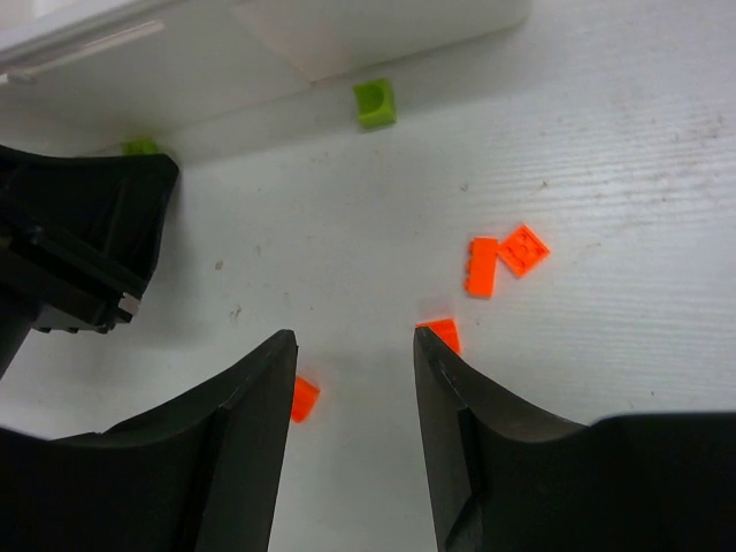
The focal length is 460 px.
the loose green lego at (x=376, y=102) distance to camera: 20 centimeters.
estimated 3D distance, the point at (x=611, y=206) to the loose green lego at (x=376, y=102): 11 centimeters.
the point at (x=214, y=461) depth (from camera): 7 centimeters.
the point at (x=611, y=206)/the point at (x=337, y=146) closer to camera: The point at (x=611, y=206).
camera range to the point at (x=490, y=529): 7 centimeters.
